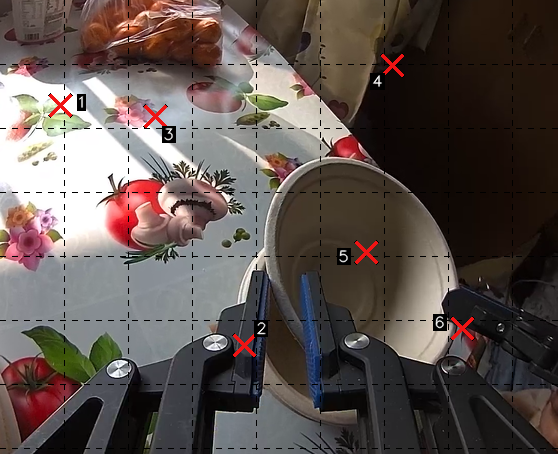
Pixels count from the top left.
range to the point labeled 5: 20.6 centimetres
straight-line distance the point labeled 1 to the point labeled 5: 31.7 centimetres
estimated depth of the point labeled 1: 24.7 centimetres
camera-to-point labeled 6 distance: 28.1 centimetres
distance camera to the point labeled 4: 88.6 centimetres
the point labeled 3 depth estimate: 29.1 centimetres
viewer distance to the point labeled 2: 8.1 centimetres
